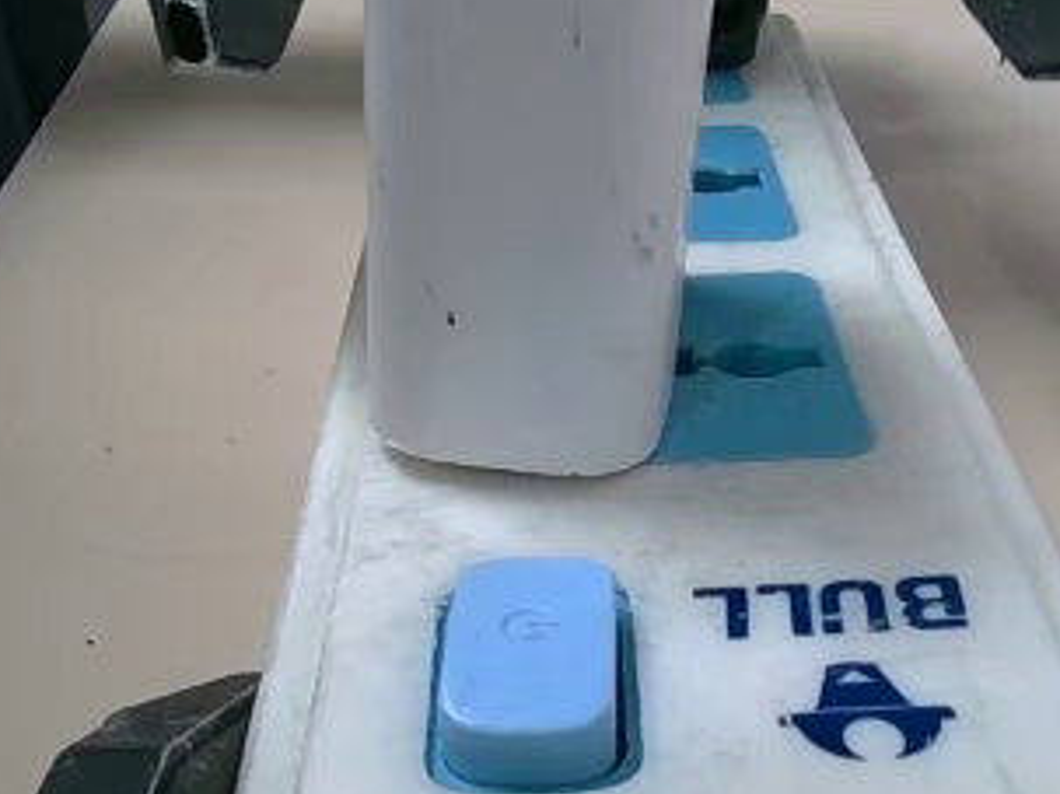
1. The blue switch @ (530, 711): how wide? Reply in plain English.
A grasp on the blue switch @ (530, 711) requires a jaw opening of about 1.0 centimetres.
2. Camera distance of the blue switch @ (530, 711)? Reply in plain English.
The distance between the camera and the blue switch @ (530, 711) comes out to 7.7 centimetres.
